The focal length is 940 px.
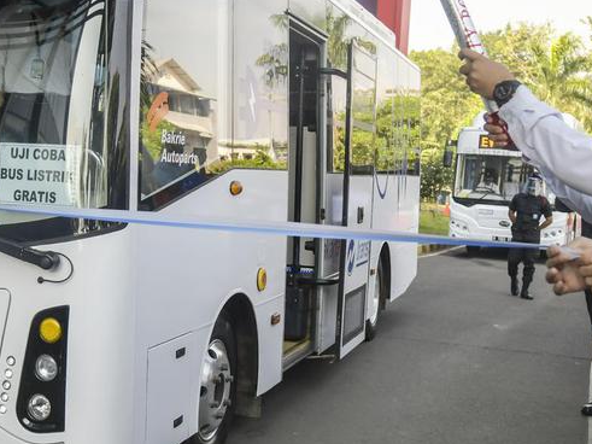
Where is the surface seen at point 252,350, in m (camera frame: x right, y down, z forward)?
(-0.27, 0.78, 5.72)

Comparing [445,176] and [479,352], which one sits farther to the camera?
[445,176]

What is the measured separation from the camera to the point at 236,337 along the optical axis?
5699 millimetres

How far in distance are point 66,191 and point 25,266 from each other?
0.35 m

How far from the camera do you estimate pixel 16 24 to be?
4034 mm

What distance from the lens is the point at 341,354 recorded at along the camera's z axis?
788 centimetres

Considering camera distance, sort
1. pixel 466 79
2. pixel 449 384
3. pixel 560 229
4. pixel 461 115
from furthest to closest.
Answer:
pixel 461 115 > pixel 560 229 > pixel 449 384 > pixel 466 79

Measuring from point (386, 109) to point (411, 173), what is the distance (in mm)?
2222

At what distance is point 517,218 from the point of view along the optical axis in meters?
13.8

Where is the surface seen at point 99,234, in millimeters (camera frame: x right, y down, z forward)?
(-815, 53, 3832)

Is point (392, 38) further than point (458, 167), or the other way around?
point (458, 167)

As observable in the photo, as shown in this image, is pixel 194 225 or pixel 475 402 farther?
pixel 475 402

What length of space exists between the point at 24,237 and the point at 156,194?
75cm

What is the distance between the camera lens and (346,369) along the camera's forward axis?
27.9 feet

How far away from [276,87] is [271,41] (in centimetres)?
30

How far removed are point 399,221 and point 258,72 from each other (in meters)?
5.45

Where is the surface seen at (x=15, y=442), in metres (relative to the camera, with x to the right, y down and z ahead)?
(-1.16, 0.91, 3.81)

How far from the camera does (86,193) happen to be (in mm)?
3868

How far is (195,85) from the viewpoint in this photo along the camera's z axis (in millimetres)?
4834

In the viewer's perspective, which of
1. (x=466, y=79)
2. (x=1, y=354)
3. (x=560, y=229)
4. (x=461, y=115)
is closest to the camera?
(x=466, y=79)

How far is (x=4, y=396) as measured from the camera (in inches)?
150

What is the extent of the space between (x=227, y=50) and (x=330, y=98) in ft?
7.17

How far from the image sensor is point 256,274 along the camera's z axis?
570 cm
